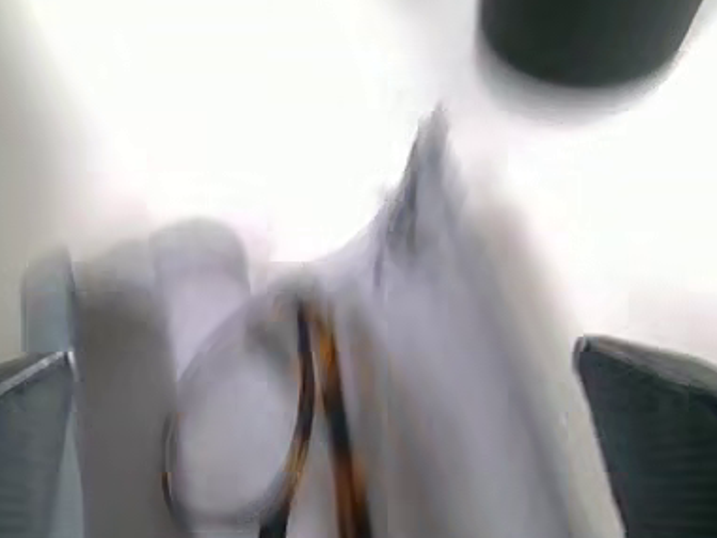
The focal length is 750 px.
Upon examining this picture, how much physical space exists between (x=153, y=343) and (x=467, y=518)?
8.8 cm

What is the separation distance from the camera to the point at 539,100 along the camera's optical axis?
0.231m

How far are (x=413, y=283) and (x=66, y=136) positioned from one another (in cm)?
12.7

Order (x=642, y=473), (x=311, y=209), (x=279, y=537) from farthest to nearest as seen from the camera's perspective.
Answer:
(x=311, y=209), (x=279, y=537), (x=642, y=473)

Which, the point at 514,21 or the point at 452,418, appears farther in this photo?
the point at 514,21

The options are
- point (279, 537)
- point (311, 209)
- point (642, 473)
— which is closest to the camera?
point (642, 473)

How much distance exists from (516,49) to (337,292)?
3.68 inches

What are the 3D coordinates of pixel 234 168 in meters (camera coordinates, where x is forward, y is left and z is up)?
(0.224, 0.037, 0.030)

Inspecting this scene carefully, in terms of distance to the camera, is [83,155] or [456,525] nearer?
[456,525]

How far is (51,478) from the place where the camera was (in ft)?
0.276

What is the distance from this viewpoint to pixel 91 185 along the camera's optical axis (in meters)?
0.225

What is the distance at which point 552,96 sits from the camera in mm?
232

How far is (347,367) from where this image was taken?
182 millimetres

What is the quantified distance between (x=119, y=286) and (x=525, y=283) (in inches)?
4.23

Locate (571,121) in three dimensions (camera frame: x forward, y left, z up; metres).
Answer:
(0.226, -0.060, 0.042)

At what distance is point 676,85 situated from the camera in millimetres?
232

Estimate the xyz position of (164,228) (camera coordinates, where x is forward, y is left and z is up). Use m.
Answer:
(0.212, 0.056, 0.012)

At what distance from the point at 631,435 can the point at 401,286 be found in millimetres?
106

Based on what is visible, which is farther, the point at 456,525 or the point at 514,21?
the point at 514,21

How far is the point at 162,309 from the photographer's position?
19.5 cm

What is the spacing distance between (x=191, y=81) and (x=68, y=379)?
17.6cm

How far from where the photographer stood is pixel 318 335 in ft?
0.614

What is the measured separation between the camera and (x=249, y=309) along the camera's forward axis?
19.3cm
